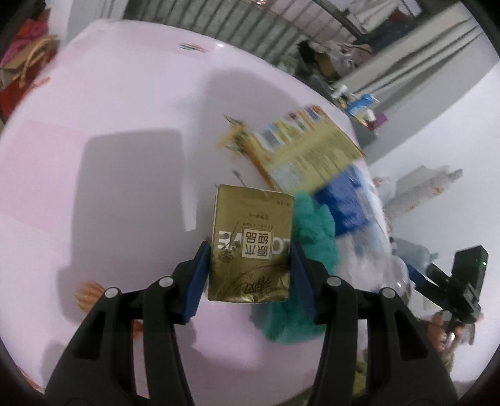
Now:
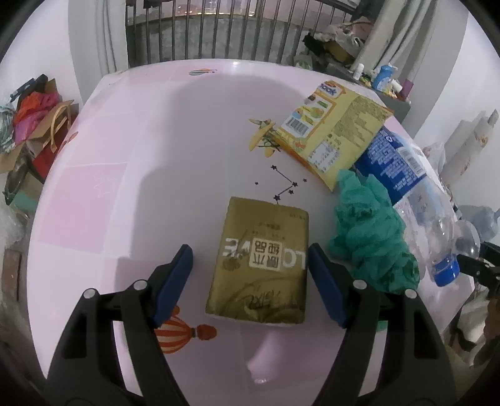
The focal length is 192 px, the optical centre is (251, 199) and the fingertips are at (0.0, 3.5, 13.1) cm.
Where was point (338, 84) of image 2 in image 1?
[323, 112]
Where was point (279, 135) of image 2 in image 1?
[249, 142]
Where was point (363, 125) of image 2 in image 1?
[332, 159]
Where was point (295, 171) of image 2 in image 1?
[255, 182]
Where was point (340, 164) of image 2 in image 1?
[300, 188]
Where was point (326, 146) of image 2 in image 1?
[292, 168]
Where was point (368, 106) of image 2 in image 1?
[344, 143]
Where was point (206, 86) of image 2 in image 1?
[192, 66]
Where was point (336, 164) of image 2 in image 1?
[296, 187]
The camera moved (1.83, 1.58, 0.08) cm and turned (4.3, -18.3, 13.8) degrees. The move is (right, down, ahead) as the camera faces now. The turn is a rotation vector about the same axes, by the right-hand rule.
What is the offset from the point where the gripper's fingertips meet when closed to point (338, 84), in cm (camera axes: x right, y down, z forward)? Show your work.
In image 1: (323, 112)
Lens distortion: too large to triangulate
Estimated depth ≈ 16.3 cm
Right of the camera ≈ 9.2 cm
Down from the camera ≈ -12.2 cm
From the fingertips = (right, down, depth) − fingertips = (9.2, -12.2, 16.3) − (0.0, 3.5, 13.1) = (9.2, -15.7, 3.2) cm
If I closed now, would that point be between the fingertips? no
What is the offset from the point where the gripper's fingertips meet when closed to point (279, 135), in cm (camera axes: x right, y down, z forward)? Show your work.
In image 1: (249, 142)
Lens distortion: too large to triangulate
Estimated depth ≈ 19.3 cm
Right of the camera ≈ 2.9 cm
Down from the camera ≈ -6.7 cm
From the fingertips = (right, down, depth) − fingertips = (2.9, -6.7, 19.3) − (0.0, 3.5, 13.1) = (2.9, -10.2, 6.2) cm
If I closed now, would that point be between the fingertips? no
